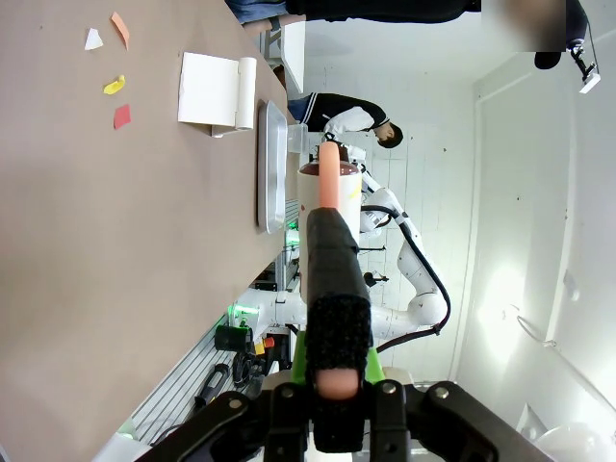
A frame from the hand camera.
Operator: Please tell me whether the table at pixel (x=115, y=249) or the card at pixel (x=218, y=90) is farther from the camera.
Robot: The card
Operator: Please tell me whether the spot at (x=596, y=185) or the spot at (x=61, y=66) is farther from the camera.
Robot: The spot at (x=596, y=185)
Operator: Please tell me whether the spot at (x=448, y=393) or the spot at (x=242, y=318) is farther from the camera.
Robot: The spot at (x=242, y=318)
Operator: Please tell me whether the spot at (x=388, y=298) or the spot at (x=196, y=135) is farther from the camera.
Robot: The spot at (x=388, y=298)
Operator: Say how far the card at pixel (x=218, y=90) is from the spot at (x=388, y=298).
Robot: Approximately 3998 mm
